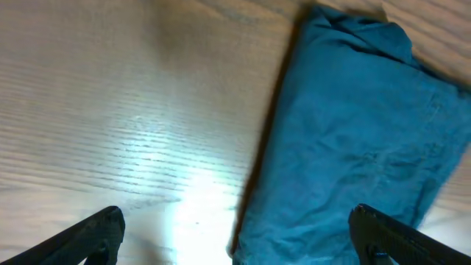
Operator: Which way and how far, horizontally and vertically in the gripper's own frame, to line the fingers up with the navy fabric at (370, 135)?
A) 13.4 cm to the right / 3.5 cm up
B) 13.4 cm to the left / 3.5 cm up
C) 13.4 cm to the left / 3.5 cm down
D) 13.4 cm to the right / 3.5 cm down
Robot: D) 13.4 cm to the right / 3.5 cm down
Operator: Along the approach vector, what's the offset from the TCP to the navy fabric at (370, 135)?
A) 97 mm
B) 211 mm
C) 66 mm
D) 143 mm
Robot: D) 143 mm
